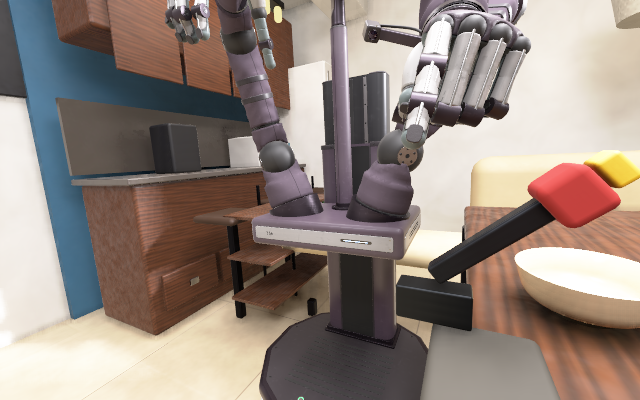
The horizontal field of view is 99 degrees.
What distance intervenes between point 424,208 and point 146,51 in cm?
275.4

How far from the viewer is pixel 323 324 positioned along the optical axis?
1.146m

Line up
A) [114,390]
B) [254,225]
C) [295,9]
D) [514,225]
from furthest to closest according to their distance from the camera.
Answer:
[295,9], [114,390], [254,225], [514,225]

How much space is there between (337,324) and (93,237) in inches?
62.68

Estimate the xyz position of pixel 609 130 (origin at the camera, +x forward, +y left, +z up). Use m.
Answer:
(2.246, -2.386, 0.573)

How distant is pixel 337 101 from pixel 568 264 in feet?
2.220

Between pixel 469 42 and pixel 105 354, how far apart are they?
194.8cm

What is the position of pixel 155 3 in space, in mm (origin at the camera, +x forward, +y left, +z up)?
(1589, 959, 1146)

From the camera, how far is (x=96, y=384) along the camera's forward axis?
3.994 feet

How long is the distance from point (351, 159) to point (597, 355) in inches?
27.95

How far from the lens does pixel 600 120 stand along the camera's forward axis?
7.416ft

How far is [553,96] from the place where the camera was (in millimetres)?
2370

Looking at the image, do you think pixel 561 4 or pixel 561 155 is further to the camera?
pixel 561 4

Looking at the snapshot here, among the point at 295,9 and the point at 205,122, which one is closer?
the point at 205,122

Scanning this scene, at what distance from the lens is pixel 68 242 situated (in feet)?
5.634

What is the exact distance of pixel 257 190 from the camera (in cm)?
191.0

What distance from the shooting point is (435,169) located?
289.3 cm

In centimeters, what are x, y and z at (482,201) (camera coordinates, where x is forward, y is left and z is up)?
(176.6, -105.4, -1.0)

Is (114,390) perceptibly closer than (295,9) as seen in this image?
Yes

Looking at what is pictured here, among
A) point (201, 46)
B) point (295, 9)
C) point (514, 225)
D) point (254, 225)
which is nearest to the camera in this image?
point (514, 225)

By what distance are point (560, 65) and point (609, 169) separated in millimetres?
3080

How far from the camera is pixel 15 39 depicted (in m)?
1.504

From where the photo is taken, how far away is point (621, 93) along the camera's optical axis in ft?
7.154
